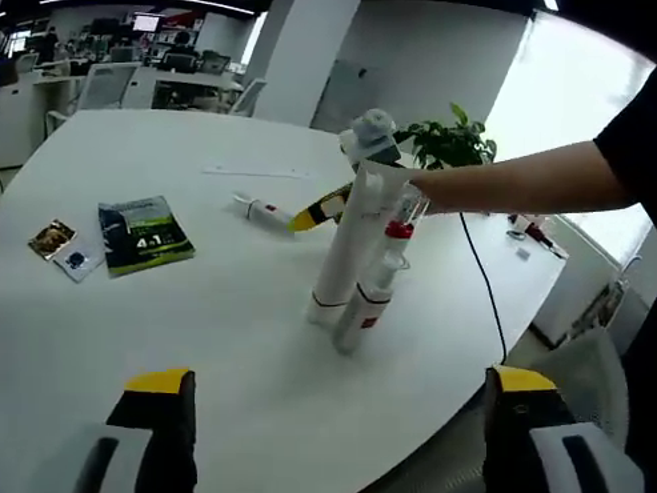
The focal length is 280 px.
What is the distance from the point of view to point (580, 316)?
154.8 cm

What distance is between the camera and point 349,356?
0.289 m

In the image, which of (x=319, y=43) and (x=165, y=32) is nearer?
(x=319, y=43)

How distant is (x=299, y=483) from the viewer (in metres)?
0.162

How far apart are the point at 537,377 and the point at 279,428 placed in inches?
7.82

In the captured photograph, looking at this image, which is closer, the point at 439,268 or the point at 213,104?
the point at 439,268

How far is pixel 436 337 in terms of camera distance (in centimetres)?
35.6

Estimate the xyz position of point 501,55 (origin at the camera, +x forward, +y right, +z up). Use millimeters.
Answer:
(1828, 1609, 1814)

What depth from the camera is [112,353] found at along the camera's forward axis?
18.7 centimetres

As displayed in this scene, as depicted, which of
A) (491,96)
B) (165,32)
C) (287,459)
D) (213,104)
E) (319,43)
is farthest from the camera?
(165,32)

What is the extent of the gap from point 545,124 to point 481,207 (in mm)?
2353

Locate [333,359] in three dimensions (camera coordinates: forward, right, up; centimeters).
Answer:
(28.0, 0.5, -11.8)

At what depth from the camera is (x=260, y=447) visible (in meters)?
0.179

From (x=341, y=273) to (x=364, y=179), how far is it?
0.097 metres

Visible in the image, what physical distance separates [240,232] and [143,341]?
0.227 metres

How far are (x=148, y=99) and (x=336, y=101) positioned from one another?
2557mm

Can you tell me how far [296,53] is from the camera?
2.414m

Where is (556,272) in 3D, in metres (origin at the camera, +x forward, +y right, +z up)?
(0.863, 0.916, -0.108)

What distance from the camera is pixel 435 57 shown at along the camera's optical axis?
7.792ft

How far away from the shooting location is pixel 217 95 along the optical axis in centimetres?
289.5

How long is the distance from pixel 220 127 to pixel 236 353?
2.708 feet

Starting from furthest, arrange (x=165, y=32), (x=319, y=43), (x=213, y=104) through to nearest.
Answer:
(x=165, y=32)
(x=213, y=104)
(x=319, y=43)

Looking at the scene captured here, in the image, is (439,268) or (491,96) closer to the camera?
(439,268)
